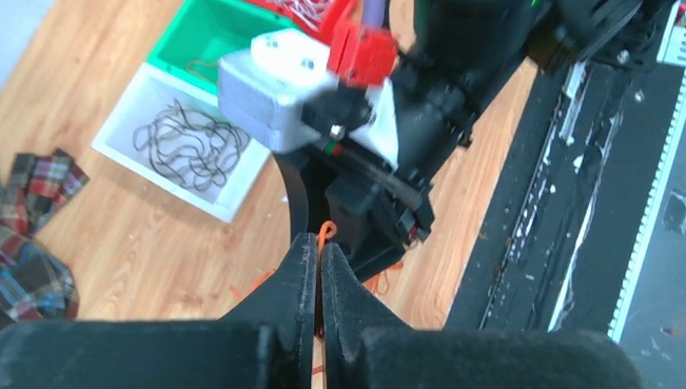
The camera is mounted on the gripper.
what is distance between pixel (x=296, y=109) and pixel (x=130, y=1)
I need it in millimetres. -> roughly 634 mm
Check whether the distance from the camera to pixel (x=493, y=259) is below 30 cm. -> no
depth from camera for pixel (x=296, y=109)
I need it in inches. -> Around 6.4 in.
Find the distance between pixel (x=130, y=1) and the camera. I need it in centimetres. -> 65.8 cm from the camera.
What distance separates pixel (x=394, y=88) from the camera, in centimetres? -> Roughly 24.1 cm from the viewpoint.
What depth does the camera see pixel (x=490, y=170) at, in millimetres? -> That's 542 mm.
